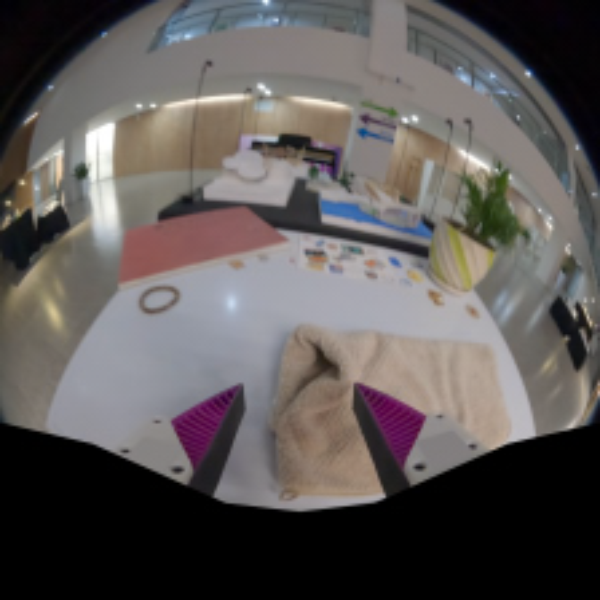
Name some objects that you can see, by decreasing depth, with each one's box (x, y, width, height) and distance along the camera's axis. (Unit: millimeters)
- black chair: [279, 134, 32, 16]; 3150 mm
- directional sign: [359, 112, 37, 17]; 2495 mm
- sticker sheet: [297, 233, 132, 54]; 523 mm
- striped plant pot: [429, 220, 67, 75]; 429 mm
- green potted plant: [429, 163, 101, 132]; 416 mm
- pink book: [118, 206, 171, 83]; 409 mm
- beige towel: [271, 324, 241, 174]; 190 mm

